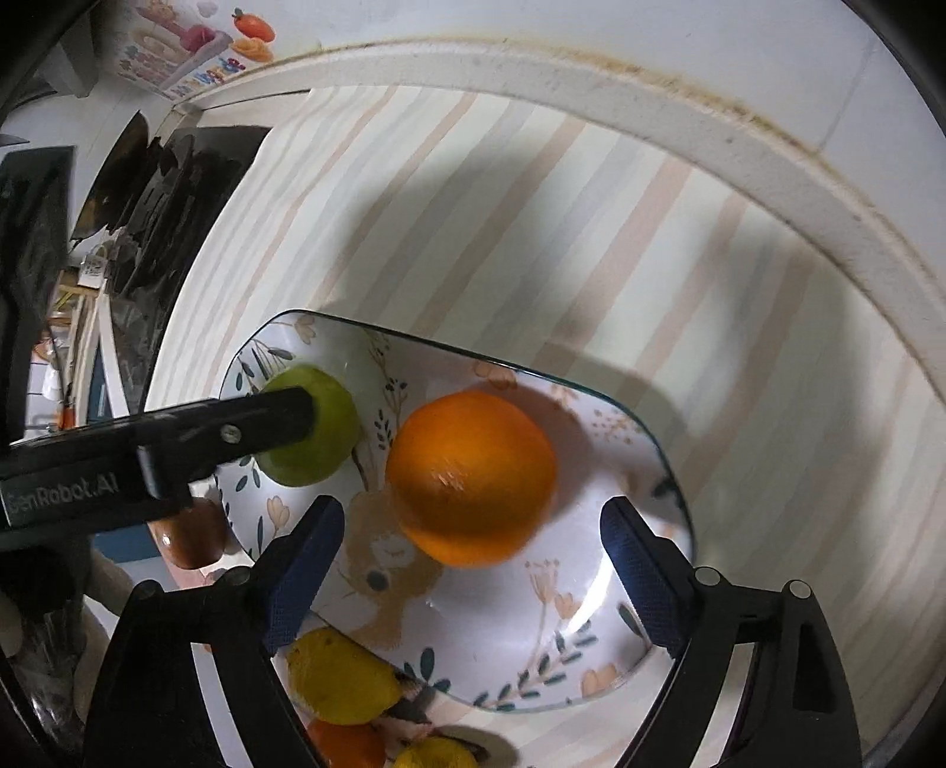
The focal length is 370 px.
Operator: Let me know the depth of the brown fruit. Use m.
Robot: 0.20 metres.
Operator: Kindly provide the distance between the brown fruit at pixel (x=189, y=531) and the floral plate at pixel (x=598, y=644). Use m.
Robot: 0.27 metres.
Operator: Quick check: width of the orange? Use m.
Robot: 0.06 metres.
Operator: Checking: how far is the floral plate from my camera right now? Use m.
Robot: 0.13 metres.
